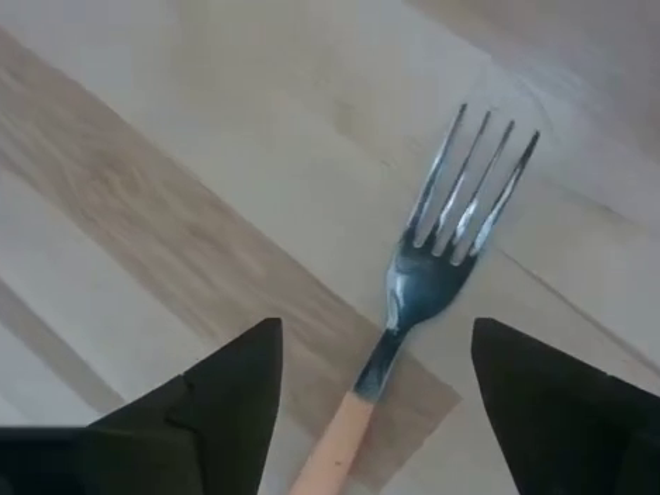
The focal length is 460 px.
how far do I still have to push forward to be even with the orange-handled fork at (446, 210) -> 40 millimeters
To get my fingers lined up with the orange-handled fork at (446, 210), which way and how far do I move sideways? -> 23 millimeters right
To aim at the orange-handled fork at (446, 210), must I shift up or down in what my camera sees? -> up
